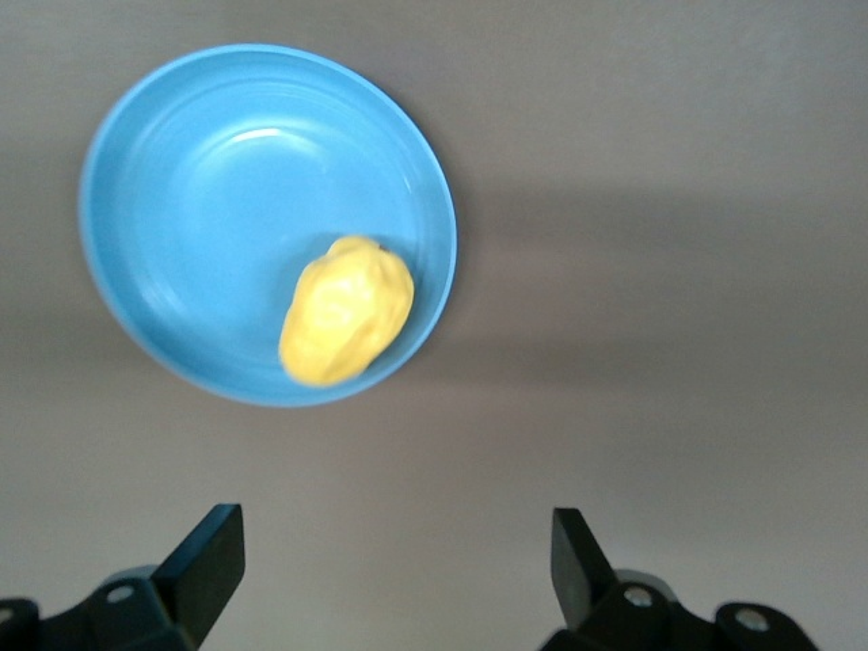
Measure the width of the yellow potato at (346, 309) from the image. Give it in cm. Around 5.9 cm, I'd say.
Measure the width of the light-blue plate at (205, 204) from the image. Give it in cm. Around 20.0 cm, I'd say.
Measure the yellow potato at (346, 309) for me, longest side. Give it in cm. I'd put the yellow potato at (346, 309) at 8.7 cm.
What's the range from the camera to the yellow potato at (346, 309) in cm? 27.4 cm.
